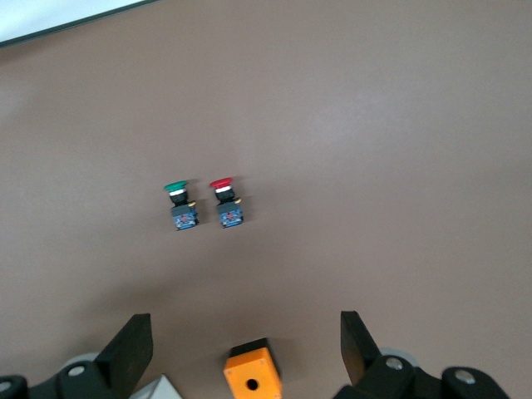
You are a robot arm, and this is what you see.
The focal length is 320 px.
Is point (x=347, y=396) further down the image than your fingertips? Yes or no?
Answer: Yes
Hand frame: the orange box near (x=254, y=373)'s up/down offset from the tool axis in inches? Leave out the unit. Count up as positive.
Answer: -10.4
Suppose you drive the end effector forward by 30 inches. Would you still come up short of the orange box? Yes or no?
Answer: No
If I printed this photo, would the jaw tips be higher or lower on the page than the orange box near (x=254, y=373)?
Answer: Higher
